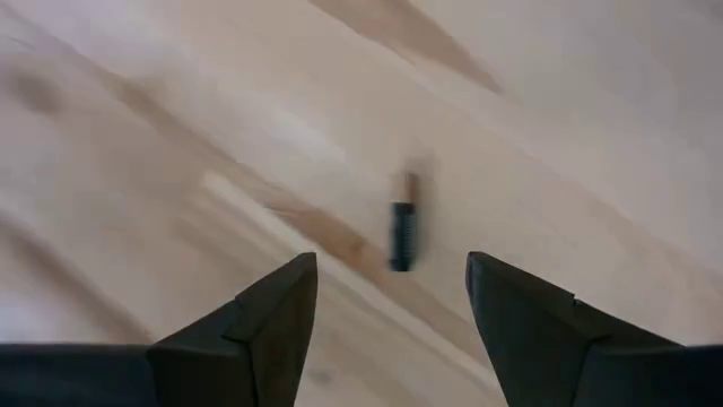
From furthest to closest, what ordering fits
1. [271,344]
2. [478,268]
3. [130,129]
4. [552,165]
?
[130,129] > [552,165] > [478,268] > [271,344]

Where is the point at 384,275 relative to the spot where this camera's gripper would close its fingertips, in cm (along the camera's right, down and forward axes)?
(0.0, 1.3, 6.4)

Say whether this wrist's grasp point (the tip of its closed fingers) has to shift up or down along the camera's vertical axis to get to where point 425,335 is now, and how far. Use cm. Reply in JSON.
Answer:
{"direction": "down", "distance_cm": 4.1}

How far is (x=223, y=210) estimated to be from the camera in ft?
0.604

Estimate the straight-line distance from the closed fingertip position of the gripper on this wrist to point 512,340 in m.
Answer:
0.038

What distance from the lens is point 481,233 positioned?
0.553 feet

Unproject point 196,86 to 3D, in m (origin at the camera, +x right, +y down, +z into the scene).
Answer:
(-0.087, -0.062, 0.188)

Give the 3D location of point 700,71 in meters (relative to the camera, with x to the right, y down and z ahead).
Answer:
(0.147, -0.059, 0.158)

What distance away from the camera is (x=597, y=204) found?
162 mm

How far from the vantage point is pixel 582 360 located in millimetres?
60

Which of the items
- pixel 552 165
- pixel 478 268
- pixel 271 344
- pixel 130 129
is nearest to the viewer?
pixel 271 344

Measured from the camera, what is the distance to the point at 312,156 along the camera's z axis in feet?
0.586

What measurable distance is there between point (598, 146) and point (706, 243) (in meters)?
0.061

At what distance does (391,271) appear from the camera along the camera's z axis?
0.567 ft

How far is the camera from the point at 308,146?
0.179 m

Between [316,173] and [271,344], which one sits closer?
[271,344]

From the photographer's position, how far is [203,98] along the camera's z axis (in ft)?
0.613

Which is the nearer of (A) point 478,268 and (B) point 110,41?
(A) point 478,268

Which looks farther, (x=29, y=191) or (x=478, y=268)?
(x=29, y=191)

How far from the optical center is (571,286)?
0.535ft

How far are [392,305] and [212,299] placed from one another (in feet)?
0.297

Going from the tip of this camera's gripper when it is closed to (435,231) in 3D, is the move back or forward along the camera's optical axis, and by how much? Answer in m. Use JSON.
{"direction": "forward", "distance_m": 0.061}

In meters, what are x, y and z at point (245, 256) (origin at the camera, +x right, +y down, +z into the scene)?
(-0.059, 0.024, 0.182)

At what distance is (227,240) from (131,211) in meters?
0.056

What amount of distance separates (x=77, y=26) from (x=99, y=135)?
2.44 inches

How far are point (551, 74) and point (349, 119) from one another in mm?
95

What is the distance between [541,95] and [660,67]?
5.2 centimetres
